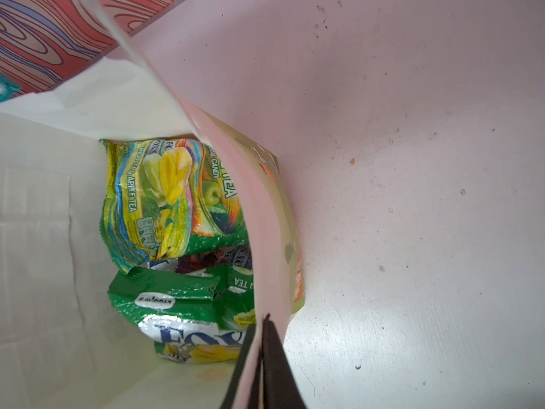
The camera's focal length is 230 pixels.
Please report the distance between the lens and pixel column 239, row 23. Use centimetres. 40.0 centimetres
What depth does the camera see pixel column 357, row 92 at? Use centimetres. 33.2 centimetres
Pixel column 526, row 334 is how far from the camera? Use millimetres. 263 millimetres
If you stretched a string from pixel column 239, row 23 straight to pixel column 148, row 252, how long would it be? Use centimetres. 40.3 centimetres
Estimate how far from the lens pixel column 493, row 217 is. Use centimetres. 27.8 centimetres
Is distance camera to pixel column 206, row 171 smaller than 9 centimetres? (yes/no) no
